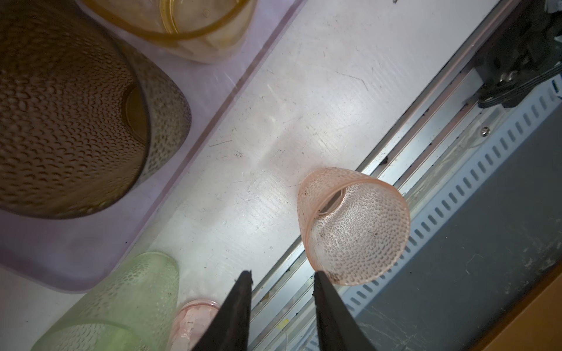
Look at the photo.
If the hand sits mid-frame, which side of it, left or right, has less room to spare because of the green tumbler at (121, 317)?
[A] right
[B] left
B
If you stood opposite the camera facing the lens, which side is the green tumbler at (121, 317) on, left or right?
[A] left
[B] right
B
